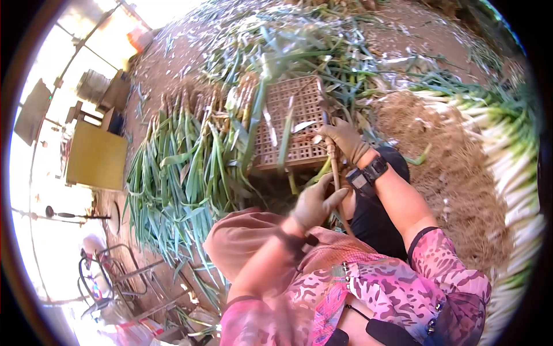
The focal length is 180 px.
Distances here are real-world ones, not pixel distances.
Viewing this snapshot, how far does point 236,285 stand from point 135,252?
1732mm

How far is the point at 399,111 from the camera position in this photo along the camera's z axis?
708mm

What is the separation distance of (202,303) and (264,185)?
1.038m

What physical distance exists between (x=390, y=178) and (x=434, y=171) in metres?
0.517

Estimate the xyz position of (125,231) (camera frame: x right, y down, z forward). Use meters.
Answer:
(-1.726, 0.640, 1.330)

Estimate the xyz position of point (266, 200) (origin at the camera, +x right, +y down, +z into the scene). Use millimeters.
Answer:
(-67, 131, 877)

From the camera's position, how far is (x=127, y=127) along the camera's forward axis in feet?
5.310

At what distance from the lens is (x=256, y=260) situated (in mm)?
326

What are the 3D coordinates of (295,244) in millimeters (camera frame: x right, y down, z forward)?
(31, 145, 347)

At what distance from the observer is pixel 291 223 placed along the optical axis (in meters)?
0.359

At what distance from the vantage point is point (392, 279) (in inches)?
7.35

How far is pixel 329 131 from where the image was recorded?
0.372 meters

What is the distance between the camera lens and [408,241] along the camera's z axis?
0.957 feet

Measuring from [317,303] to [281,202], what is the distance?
0.744 m

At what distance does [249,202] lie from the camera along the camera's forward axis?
812mm

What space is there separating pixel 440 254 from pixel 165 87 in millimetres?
2313

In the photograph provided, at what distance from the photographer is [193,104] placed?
34.02 inches
